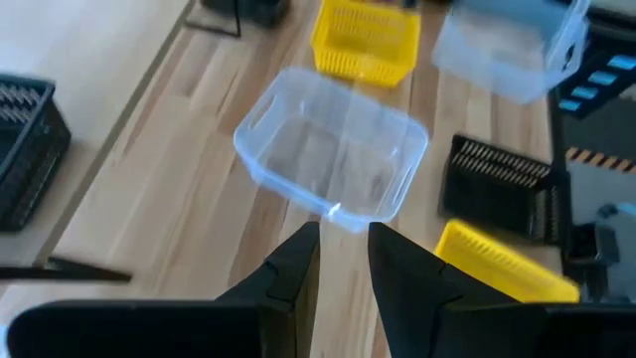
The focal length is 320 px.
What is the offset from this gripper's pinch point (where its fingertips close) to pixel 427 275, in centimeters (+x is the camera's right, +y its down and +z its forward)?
(1.3, 0.1, -4.1)

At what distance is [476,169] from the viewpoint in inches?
17.77

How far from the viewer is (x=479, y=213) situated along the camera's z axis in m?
0.434

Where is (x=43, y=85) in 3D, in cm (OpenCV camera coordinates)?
(-19.2, -6.7, 22.0)

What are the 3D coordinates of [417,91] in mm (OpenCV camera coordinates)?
(154, -143, 509)

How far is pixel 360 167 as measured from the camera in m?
0.446

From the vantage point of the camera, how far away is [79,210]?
38.7cm

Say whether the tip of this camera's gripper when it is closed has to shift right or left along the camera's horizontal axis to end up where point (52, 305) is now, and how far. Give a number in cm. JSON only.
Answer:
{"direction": "left", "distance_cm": 3.9}

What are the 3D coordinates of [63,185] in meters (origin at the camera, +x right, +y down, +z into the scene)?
(-0.200, 0.003, 0.248)

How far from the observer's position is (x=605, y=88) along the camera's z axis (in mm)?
671

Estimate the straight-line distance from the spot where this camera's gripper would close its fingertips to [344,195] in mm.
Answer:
319

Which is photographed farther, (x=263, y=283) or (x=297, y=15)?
(x=297, y=15)

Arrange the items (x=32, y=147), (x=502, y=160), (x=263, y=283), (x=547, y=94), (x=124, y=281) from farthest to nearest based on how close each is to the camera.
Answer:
(x=547, y=94)
(x=502, y=160)
(x=124, y=281)
(x=32, y=147)
(x=263, y=283)

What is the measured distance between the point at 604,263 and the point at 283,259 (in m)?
0.455

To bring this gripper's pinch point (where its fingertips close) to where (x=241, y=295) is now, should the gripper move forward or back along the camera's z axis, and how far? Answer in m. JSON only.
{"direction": "back", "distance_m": 0.049}

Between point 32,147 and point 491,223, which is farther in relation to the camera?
point 491,223

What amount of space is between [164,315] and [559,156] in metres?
0.591

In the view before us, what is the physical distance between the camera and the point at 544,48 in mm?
561

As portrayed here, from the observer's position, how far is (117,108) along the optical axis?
280 mm

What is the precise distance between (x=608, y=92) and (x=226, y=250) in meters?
0.831

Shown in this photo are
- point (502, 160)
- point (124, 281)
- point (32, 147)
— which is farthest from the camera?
point (502, 160)

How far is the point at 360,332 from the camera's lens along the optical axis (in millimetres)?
365

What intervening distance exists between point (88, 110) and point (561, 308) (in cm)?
34.1

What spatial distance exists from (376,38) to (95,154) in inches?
17.62

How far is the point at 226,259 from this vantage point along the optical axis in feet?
1.253

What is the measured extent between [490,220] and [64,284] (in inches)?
20.61
